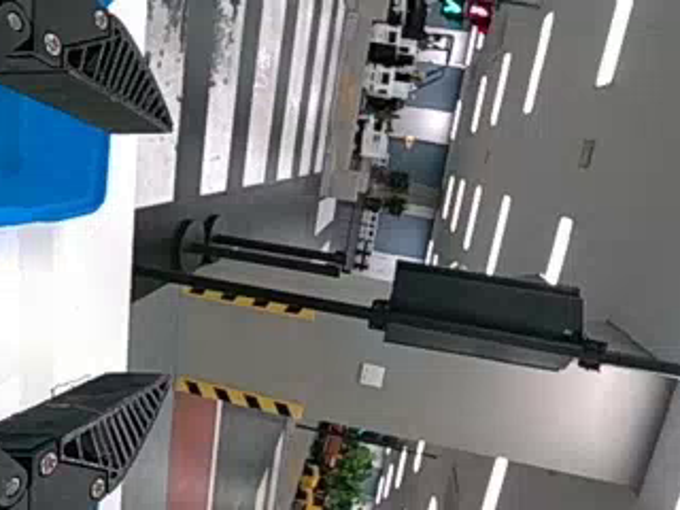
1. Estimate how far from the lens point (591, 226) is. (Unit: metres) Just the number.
3.53
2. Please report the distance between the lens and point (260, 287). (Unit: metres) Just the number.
1.76
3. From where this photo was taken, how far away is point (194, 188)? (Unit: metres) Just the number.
2.49
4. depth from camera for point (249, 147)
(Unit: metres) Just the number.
3.25
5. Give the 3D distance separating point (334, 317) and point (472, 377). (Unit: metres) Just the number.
0.79
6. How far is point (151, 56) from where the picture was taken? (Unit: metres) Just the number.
1.85
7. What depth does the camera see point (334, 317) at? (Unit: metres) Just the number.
2.46
